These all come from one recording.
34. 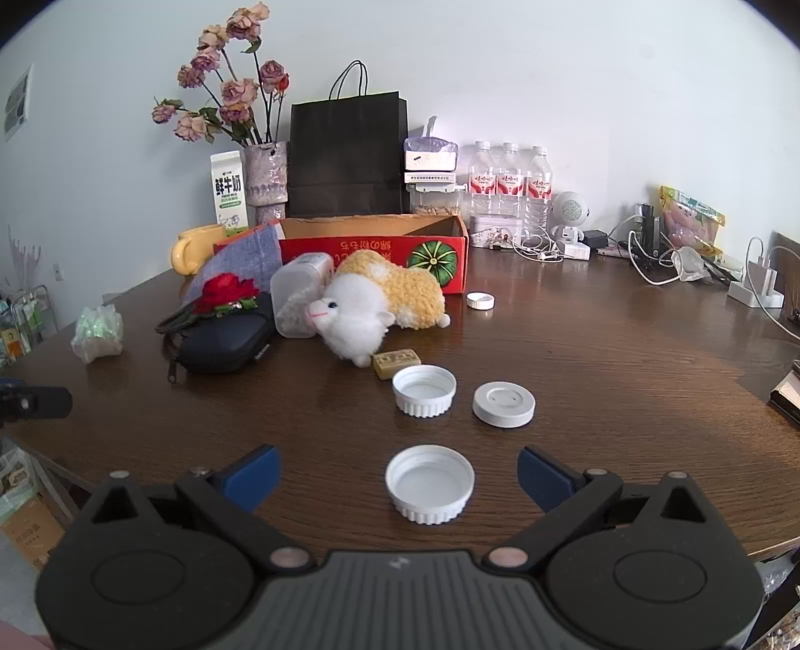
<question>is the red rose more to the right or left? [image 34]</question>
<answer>left</answer>
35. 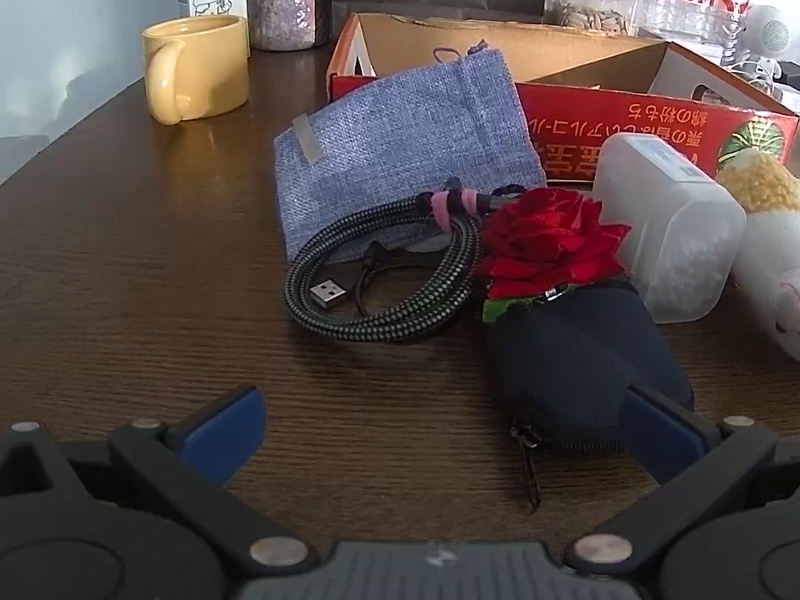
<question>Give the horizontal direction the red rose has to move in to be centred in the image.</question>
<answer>left</answer>
